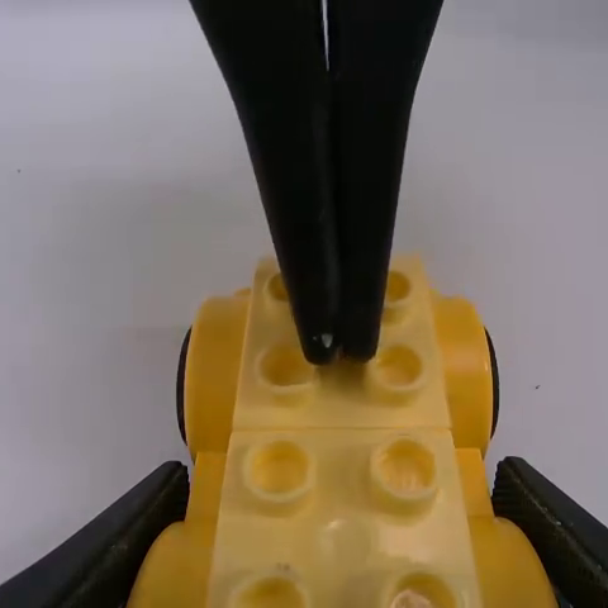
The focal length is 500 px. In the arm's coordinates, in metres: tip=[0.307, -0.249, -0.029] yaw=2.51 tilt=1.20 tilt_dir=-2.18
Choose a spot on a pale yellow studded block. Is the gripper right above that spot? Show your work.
Pale yellow studded block: at (337, 518)
Going straight down, the gripper lands at: (346, 488)
Error right in the picture ~ 0.000 m
Error up in the picture ~ -0.017 m
Picture right, in the arm's axes = (cos(yaw), sin(yaw)) = (cos(2.51), sin(2.51)) = (-0.807, 0.590)
Picture up, in the arm's axes = (-sin(yaw), cos(yaw)) = (-0.590, -0.807)
Move = error right * picture right + error up * picture up = 0.000 * (-0.807, 0.590) + (-0.017) * (-0.590, -0.807) = (0.010, 0.014) m
Target = tip + move = (0.307, -0.249) + (0.010, 0.014) = (0.317, -0.235) m
Distance to move = sqrt(0.010**2 + 0.014**2) = 0.017 m
Lined up (within 0.02 m)? 0.017 < 0.02, so yes
